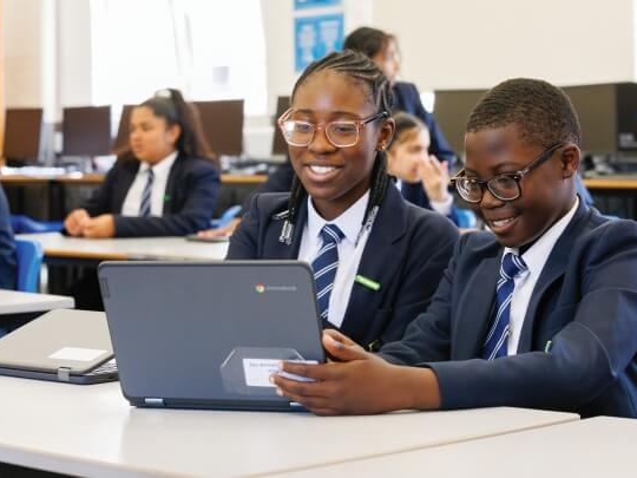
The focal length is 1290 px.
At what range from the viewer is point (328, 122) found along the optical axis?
2.28m

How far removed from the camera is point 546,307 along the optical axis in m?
1.94

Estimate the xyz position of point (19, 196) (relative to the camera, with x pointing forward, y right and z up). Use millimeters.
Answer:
(8799, -2048, 291)

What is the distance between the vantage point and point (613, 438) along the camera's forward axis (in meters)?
1.50

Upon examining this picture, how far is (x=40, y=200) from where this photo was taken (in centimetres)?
872

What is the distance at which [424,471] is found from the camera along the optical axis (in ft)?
4.35

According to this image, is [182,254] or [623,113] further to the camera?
[623,113]

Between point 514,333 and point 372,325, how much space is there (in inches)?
14.8

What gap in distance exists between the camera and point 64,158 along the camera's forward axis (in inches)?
346

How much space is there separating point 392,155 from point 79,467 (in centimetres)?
356

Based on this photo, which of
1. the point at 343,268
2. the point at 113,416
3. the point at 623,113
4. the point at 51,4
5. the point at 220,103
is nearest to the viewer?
the point at 113,416

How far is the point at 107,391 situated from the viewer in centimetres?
189

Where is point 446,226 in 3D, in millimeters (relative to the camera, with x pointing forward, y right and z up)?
(2380, 236, 24)

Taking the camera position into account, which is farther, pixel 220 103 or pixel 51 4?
pixel 51 4

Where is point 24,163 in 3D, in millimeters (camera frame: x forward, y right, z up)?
(8901, -2039, 523)

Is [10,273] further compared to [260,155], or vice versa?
[260,155]

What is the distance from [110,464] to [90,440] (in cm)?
14

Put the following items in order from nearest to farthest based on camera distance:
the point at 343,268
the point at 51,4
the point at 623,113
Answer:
the point at 343,268
the point at 623,113
the point at 51,4

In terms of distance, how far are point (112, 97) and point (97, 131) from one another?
0.82m

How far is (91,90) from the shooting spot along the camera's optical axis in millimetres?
9124

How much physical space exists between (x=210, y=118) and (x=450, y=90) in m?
1.53

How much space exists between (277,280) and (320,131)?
757 millimetres

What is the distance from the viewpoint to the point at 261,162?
26.0 ft
